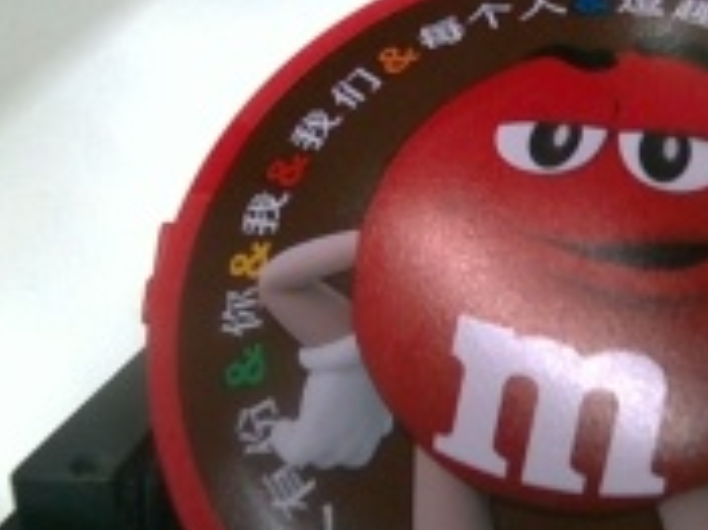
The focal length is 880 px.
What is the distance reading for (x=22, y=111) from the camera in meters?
0.190

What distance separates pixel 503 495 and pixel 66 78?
158mm

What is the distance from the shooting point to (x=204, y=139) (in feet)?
0.580

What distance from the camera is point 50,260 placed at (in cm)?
17.3

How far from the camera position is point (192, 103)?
0.597 feet

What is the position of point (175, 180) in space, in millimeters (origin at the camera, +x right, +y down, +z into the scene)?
(-32, -15, 174)

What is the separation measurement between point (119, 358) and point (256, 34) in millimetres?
70

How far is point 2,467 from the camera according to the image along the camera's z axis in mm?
155

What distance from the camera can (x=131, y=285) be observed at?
0.165 metres

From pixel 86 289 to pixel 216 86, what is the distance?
4.6 cm

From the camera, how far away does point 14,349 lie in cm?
16.6

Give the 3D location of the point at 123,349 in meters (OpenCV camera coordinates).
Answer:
(-0.038, 0.015, 0.160)

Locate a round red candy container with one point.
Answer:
(600,349)

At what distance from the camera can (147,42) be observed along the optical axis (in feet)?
0.629
